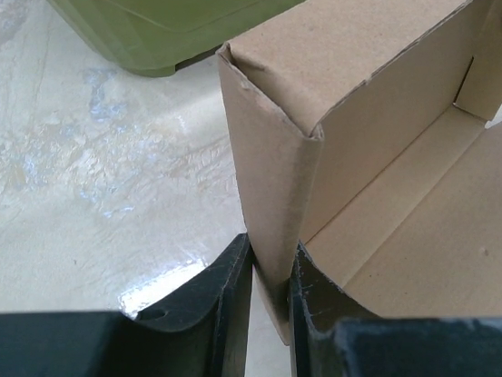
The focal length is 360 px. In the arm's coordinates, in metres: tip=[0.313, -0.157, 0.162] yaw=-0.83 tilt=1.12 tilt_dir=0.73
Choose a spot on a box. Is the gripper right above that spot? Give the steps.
Box: pixel (386, 173)
Where the gripper would land: (270, 243)
Offset right in the image ≈ 0.076 m
Offset up in the image ≈ 0.056 m
Image right, in the arm's axes = (cos(yaw), sin(yaw)) = (cos(-0.83), sin(-0.83)) = (0.675, -0.738)
Image up, in the arm's axes = (-sin(yaw), cos(yaw)) = (0.738, 0.675)
Move = offset right · image right + offset up · image up = 0.076 · (0.675, -0.738) + 0.056 · (0.738, 0.675) = (0.093, -0.018) m
Goal = tip + move = (0.313, -0.157) + (0.093, -0.018) = (0.406, -0.175) m
Length of the move = √(0.093² + (-0.018)²) = 0.095 m
Lined up (within 0.02 m)? 0.095 ≥ 0.02, so no
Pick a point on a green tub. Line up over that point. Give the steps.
Green tub: pixel (150, 16)
Where the gripper would land: (270, 243)
Offset right in the image ≈ -0.086 m
Offset up in the image ≈ 0.162 m
Image right, in the arm's axes = (cos(yaw), sin(yaw)) = (cos(-0.83), sin(-0.83)) = (0.675, -0.738)
Image up, in the arm's axes = (-sin(yaw), cos(yaw)) = (0.738, 0.675)
Move = offset right · image right + offset up · image up = -0.086 · (0.675, -0.738) + 0.162 · (0.738, 0.675) = (0.062, 0.173) m
Goal = tip + move = (0.313, -0.157) + (0.062, 0.173) = (0.375, 0.016) m
Length of the move = √(0.062² + 0.173²) = 0.184 m
Lined up before the move (within 0.02 m)? 0.184 ≥ 0.02, so no
